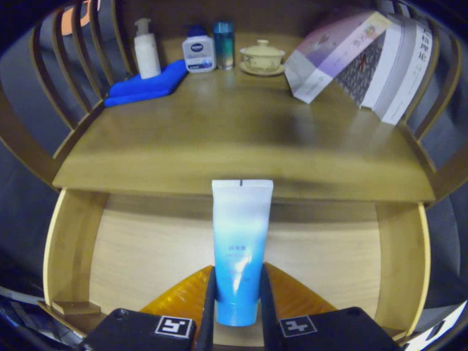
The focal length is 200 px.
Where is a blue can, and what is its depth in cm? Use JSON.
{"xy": [224, 45], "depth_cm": 27.0}
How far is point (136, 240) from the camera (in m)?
0.259
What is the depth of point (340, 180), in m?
0.177
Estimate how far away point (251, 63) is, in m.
0.273
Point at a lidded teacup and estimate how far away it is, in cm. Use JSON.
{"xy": [263, 57], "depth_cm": 25.5}
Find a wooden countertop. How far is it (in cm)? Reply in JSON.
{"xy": [242, 139], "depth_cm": 20.8}
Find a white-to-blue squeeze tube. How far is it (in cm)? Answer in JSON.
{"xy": [239, 248], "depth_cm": 11.6}
